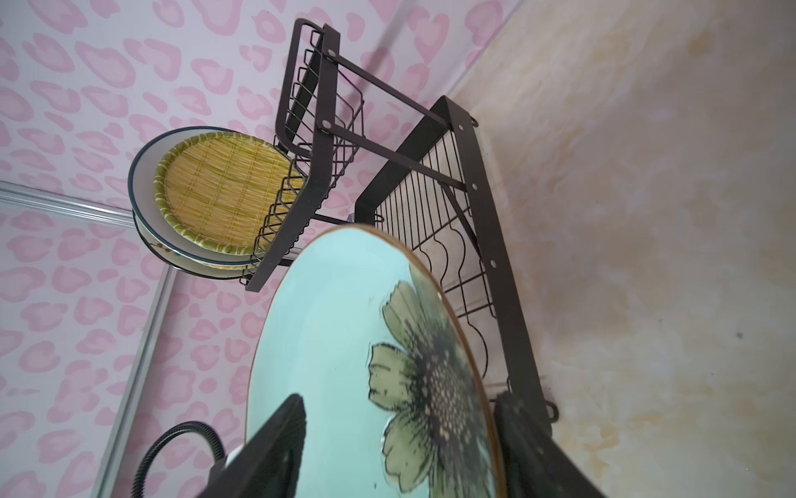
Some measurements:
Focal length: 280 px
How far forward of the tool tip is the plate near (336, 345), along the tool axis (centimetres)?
Approx. 7.1 cm
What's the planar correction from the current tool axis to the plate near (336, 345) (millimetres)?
Left 36 mm; down 42 mm
